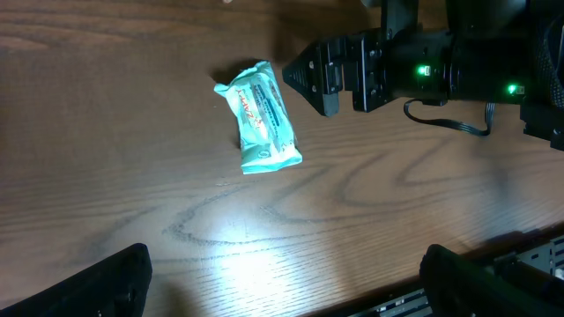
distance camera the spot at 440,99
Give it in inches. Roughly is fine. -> Around 9 in
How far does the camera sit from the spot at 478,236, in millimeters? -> Around 461 mm
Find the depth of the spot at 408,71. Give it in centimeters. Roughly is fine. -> Around 23 cm
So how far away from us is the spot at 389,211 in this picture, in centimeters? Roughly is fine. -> Around 41 cm
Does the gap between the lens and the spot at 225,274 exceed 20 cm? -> Yes
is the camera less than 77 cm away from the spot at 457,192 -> Yes
